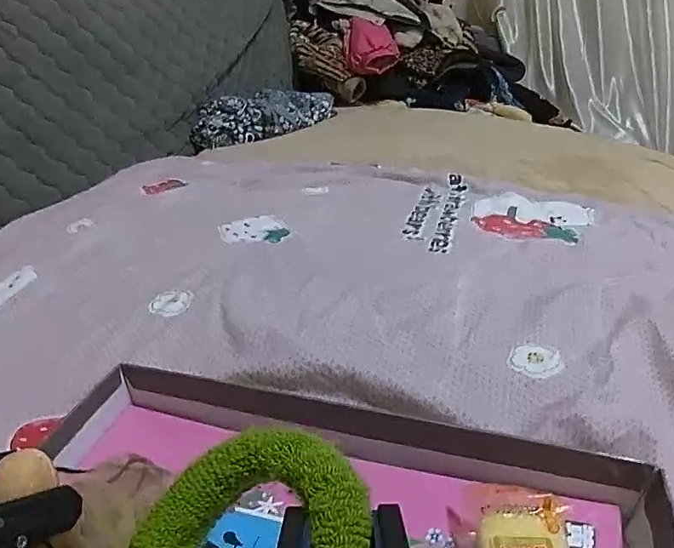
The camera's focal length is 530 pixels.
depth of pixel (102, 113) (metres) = 0.877
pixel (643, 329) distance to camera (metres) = 0.343
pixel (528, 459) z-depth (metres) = 0.228
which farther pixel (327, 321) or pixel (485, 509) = pixel (327, 321)
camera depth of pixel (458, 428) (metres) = 0.240
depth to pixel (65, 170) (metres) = 0.806
